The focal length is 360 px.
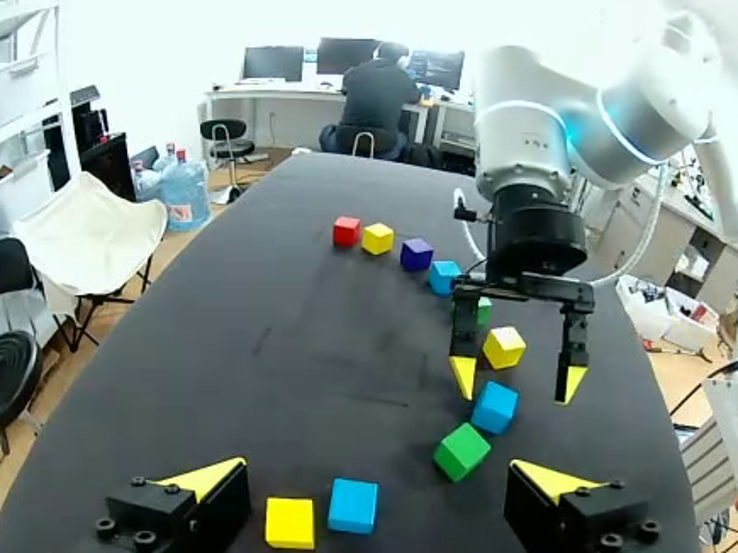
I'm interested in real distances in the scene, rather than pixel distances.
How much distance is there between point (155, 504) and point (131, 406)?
27.6 cm

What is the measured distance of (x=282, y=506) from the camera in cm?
19.2

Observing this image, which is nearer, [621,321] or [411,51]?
[621,321]

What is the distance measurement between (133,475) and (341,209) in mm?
503

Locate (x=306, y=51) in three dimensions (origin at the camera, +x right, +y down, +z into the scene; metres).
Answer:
(-0.557, -2.047, 2.722)

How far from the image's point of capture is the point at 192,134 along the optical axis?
255.9 centimetres

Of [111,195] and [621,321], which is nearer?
[621,321]

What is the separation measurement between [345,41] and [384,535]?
3.218 metres

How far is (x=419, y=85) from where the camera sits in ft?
8.258

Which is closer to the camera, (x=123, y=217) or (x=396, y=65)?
(x=123, y=217)

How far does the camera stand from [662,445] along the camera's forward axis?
0.885 feet

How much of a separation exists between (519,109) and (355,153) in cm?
180.7

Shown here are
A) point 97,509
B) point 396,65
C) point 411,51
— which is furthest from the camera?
point 411,51

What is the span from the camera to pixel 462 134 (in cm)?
279.3

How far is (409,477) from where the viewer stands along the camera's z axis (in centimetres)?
24.5

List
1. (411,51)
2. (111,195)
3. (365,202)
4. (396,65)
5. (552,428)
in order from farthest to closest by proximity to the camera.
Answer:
(411,51), (396,65), (111,195), (365,202), (552,428)

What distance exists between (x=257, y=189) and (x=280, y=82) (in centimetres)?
271.0

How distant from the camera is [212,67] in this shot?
2.517 m

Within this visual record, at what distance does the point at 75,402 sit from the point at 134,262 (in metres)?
1.042

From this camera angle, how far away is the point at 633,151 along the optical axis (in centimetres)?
24.5

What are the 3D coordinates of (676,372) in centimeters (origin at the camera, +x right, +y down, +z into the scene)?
(174.5, 45.2, 141.4)

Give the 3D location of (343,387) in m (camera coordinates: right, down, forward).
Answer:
(-0.023, 0.100, 0.313)

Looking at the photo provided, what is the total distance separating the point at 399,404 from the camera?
302mm
